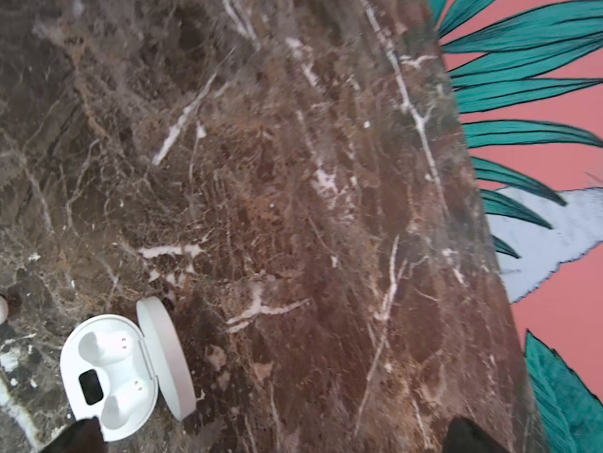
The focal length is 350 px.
The white charging case near [97, 373] width? Give it in metres. Format: JSON
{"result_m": 0.062}
what is distance of the white charging case near [97, 373] to the camera
Give it in metres. Format: JSON
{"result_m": 0.176}
